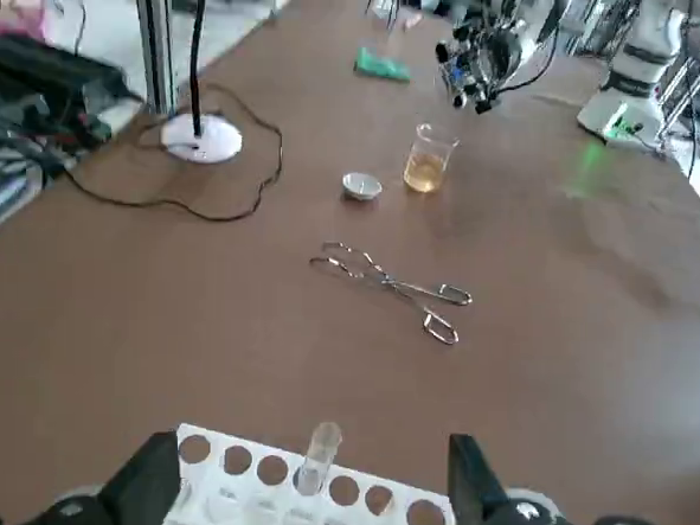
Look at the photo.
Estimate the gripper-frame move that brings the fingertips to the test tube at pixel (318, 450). left by 0.9 cm, then down by 7.6 cm, then forward by 14.4 cm
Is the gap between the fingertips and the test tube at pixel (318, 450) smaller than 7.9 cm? nope
